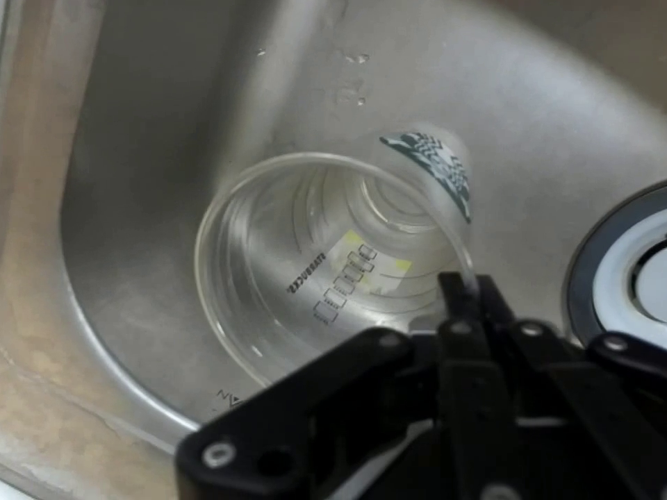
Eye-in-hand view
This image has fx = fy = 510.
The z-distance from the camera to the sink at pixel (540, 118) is 34.6 centimetres.
